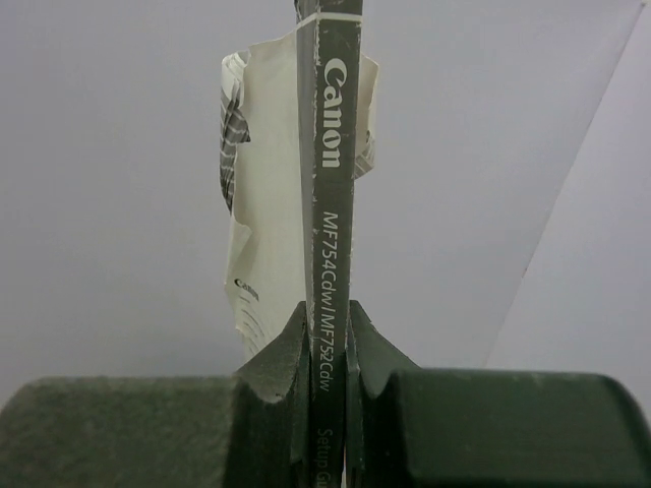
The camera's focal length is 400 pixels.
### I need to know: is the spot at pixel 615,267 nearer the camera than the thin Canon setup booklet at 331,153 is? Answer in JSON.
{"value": false}

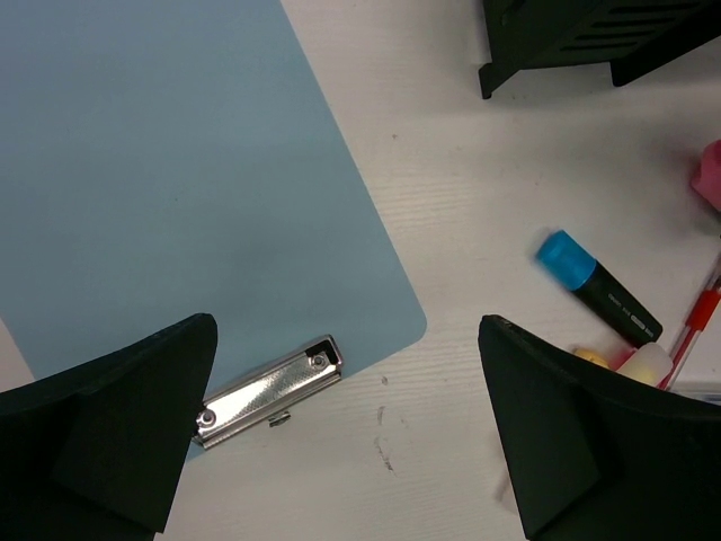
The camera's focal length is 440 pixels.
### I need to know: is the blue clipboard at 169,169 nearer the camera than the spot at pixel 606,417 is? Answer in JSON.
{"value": false}

